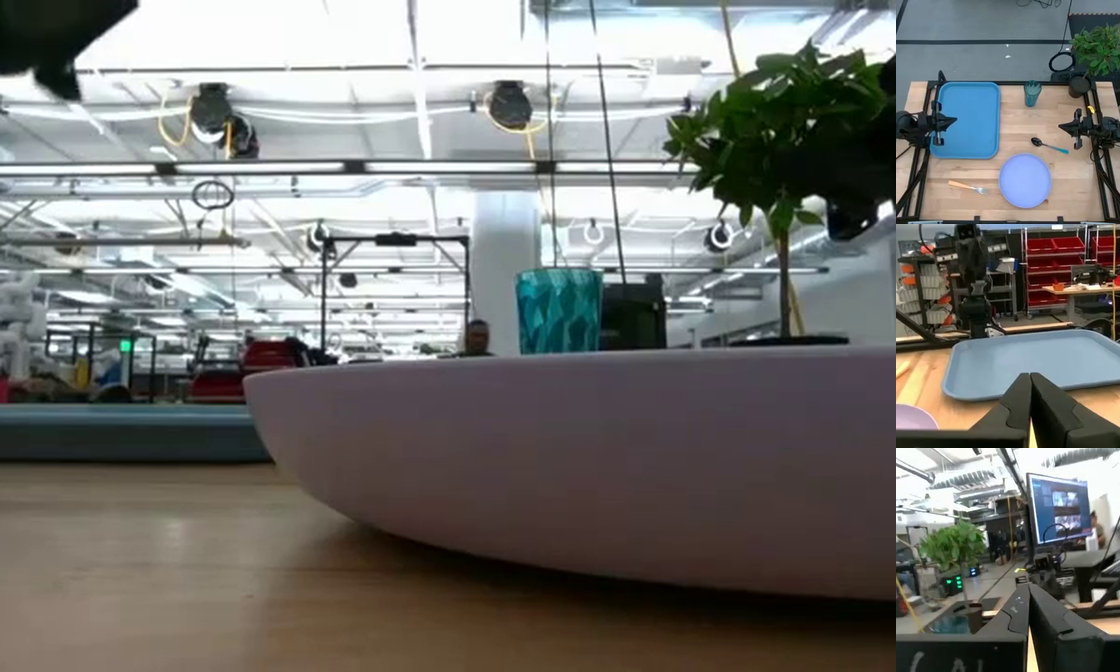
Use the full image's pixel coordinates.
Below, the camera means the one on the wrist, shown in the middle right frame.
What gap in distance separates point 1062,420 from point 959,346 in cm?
63.7

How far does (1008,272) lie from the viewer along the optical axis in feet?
12.76

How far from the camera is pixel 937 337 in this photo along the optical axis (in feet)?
2.38

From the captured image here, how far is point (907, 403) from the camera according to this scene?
1.432 ft

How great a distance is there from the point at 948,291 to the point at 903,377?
8.992 ft

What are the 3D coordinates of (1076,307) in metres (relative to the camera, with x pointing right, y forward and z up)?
(0.935, 3.184, 0.382)

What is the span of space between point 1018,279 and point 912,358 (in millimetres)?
3626

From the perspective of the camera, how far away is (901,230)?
15.431 feet

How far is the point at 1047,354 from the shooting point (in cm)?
61.4

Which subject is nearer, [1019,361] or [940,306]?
[1019,361]

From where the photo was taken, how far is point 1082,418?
6.2cm

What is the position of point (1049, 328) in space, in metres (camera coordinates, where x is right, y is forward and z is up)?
(0.148, 0.824, 0.027)

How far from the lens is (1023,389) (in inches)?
3.30

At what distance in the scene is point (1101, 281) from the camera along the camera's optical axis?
276.0 cm

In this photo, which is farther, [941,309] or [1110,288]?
[941,309]

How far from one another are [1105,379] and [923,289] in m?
2.54

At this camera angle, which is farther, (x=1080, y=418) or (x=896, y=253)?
(x=896, y=253)
